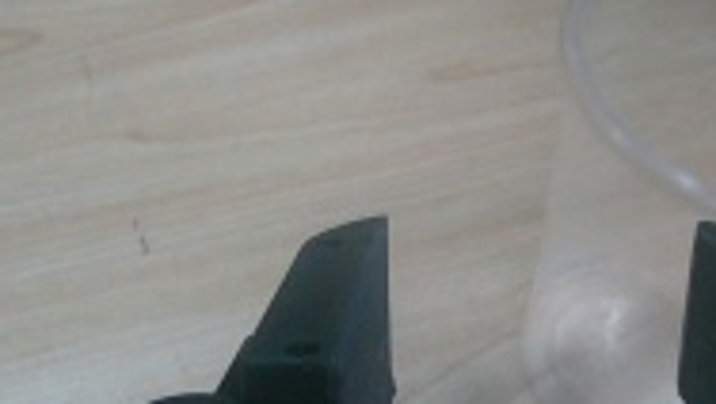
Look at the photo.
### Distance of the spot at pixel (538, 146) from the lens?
Estimated at 246 mm.

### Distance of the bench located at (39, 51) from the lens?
Estimated at 265 mm.

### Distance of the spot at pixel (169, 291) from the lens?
Estimated at 211 mm.

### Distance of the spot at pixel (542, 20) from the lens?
Estimated at 283 mm.

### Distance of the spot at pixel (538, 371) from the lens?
Estimated at 198 mm.

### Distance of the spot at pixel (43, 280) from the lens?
Estimated at 213 mm.

